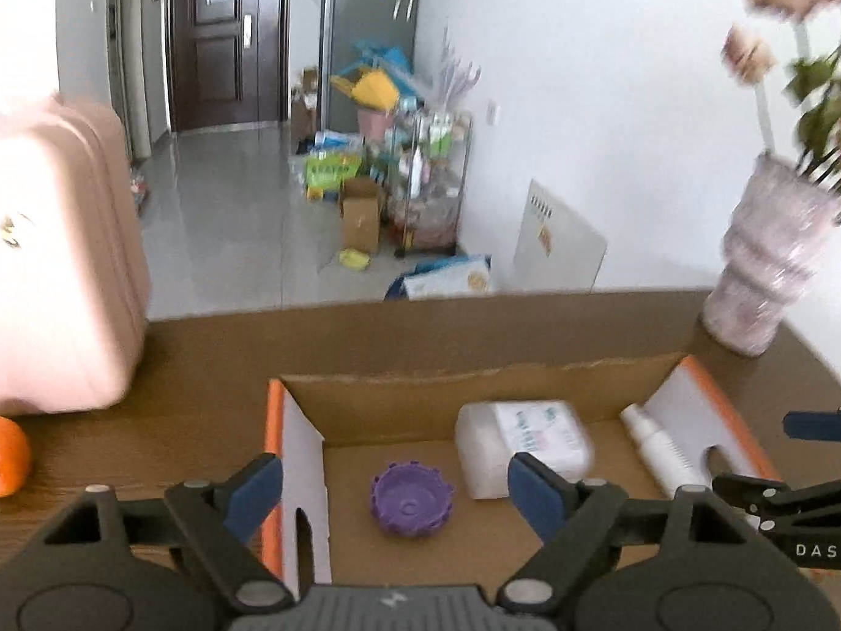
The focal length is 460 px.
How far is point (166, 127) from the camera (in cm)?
364.7
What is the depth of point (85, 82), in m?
1.881
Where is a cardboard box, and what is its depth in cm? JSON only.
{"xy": [360, 200], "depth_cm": 191.2}
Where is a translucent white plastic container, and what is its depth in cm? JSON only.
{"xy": [492, 432], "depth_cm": 29.3}
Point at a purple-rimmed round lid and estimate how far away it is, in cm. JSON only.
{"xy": [411, 496], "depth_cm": 27.7}
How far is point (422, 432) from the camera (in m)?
0.330
